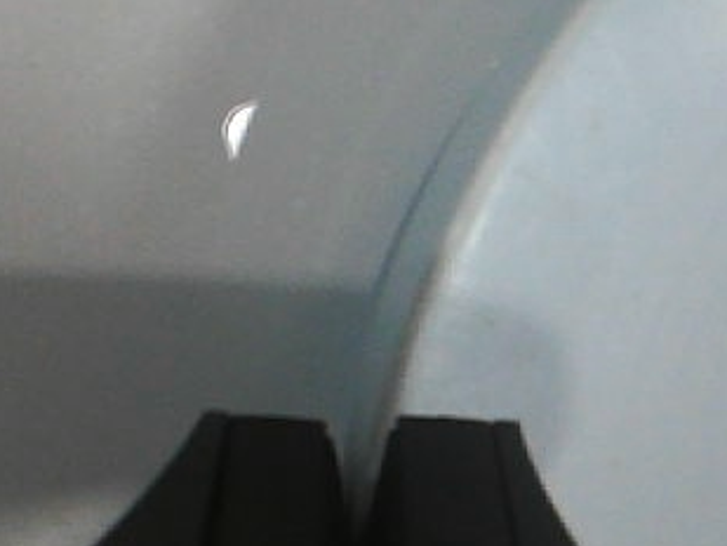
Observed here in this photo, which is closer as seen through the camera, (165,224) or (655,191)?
(165,224)

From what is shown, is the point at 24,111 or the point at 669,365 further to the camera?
the point at 669,365

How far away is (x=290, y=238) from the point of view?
0.130m

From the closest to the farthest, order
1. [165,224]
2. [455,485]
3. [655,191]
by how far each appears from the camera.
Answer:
[455,485], [165,224], [655,191]

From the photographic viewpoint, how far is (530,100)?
134 millimetres

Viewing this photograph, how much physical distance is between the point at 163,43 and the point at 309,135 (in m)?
0.019

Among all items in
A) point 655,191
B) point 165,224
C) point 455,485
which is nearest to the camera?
point 455,485

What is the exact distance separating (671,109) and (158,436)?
2.87 inches

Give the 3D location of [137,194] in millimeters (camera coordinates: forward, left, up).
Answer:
(121, 24, 8)

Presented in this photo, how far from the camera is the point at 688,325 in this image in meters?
0.153

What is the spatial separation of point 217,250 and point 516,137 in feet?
0.122

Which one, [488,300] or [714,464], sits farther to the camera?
[714,464]

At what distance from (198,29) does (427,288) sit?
0.131 ft

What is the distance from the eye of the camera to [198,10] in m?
0.118

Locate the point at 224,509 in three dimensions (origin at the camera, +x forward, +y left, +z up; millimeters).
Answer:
(96, 11, -20)

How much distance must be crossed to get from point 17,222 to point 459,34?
0.053 meters

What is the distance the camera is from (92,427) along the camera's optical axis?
12.7 centimetres

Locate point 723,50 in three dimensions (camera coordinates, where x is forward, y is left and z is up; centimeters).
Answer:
(14.2, -4.4, 2.7)

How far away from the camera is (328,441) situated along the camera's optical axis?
110 millimetres

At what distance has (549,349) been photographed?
14.5 centimetres

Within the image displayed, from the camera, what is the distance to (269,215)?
0.422 feet

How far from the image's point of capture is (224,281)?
0.420 feet
